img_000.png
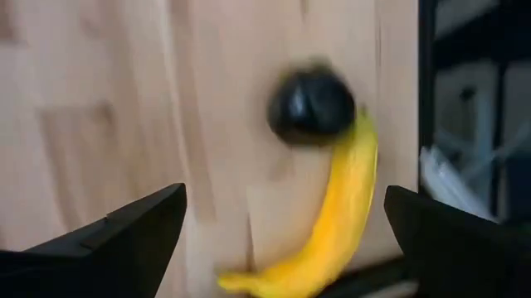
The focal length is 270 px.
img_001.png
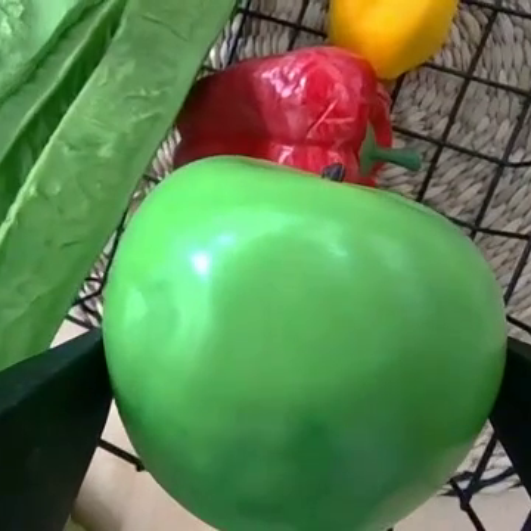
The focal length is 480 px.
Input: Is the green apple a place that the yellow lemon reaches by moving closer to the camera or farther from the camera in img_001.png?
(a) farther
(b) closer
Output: b
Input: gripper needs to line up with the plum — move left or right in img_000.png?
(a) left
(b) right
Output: b
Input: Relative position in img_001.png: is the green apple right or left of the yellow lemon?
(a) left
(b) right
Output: a
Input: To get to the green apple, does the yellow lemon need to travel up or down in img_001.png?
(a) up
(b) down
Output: b
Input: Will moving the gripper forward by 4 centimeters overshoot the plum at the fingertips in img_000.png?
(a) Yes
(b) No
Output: b
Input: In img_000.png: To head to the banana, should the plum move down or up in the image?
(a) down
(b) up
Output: a
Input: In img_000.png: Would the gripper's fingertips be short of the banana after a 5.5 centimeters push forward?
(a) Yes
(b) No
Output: a
